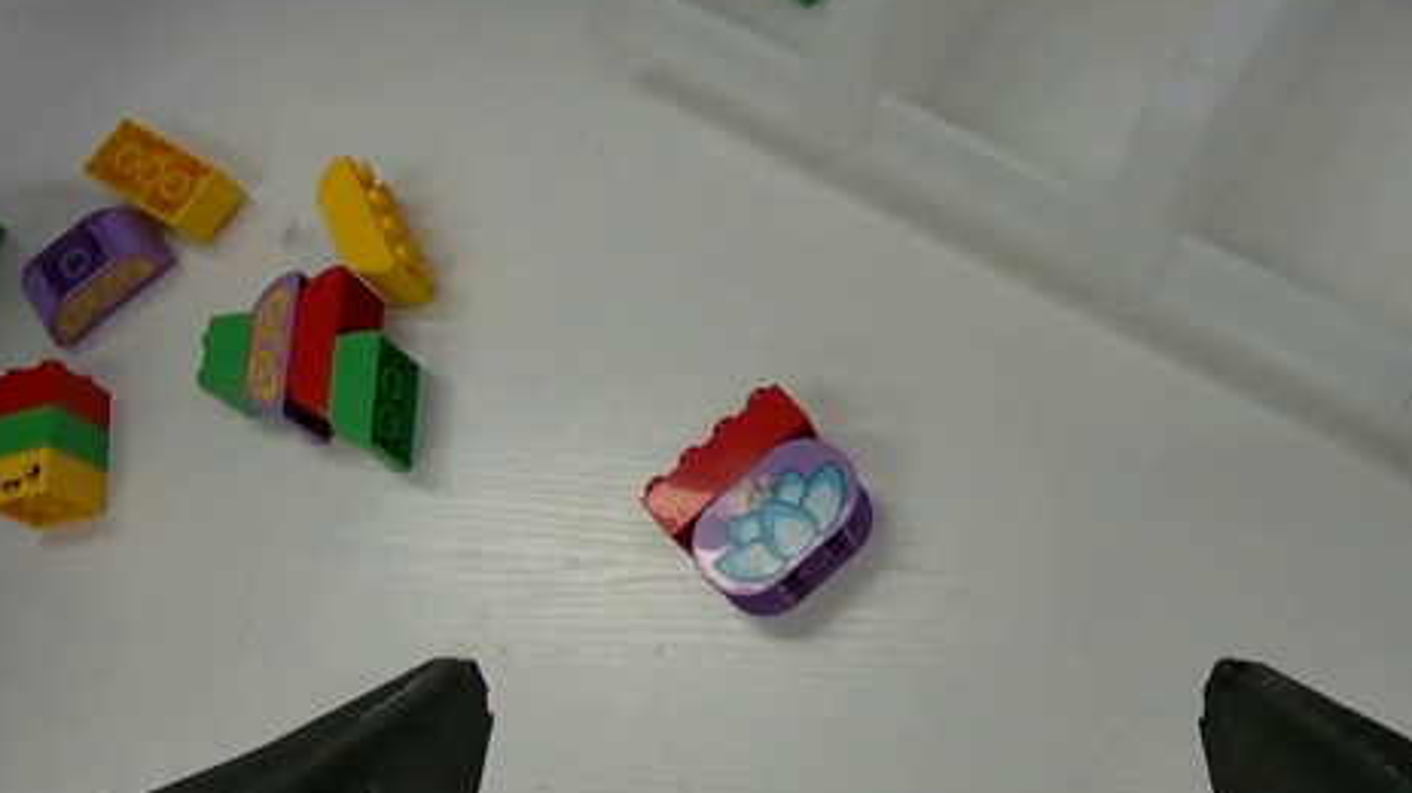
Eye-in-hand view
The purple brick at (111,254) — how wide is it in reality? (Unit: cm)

Around 4.0 centimetres.

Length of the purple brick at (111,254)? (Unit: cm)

Around 6.1 centimetres.

